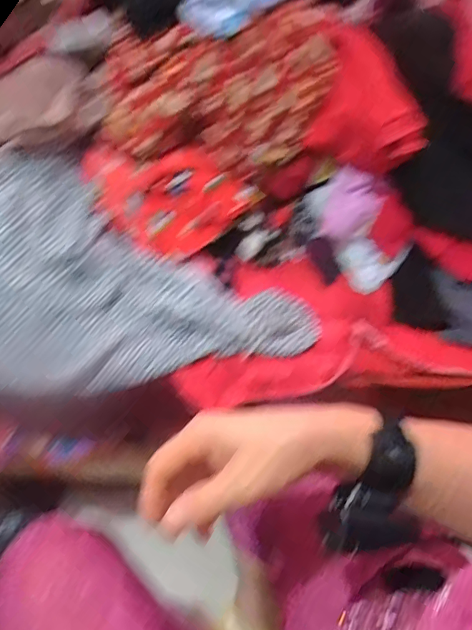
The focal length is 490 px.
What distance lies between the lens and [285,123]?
0.56m

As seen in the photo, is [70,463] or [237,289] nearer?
[237,289]

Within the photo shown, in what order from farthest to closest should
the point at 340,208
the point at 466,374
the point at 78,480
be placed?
the point at 78,480
the point at 340,208
the point at 466,374

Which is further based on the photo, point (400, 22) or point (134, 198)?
point (400, 22)

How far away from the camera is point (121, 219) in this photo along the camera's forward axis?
0.62m

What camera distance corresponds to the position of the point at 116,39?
63.5 centimetres

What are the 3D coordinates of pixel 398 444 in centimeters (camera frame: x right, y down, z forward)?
(11.2, 8.9, 33.9)

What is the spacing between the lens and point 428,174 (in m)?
0.88

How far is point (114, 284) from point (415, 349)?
35.5 centimetres

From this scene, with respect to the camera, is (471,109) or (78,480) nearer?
(471,109)

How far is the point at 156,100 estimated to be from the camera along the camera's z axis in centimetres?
58.4

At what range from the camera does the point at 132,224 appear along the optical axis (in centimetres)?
61.6

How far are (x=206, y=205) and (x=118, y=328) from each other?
179 millimetres

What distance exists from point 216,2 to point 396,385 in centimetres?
50.1

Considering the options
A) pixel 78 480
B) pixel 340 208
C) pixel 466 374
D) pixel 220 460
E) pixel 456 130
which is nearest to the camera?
pixel 220 460

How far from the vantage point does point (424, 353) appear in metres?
0.57

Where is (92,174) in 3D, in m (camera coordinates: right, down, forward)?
(-0.188, -0.184, 0.639)

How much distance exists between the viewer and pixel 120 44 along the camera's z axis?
63.6cm

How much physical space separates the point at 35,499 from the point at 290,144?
67.4 centimetres

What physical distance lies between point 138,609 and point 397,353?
0.37 meters

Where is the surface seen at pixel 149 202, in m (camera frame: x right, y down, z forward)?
(-0.111, -0.144, 0.624)

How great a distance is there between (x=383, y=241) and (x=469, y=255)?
110 mm

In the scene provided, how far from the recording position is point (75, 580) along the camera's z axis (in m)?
0.40
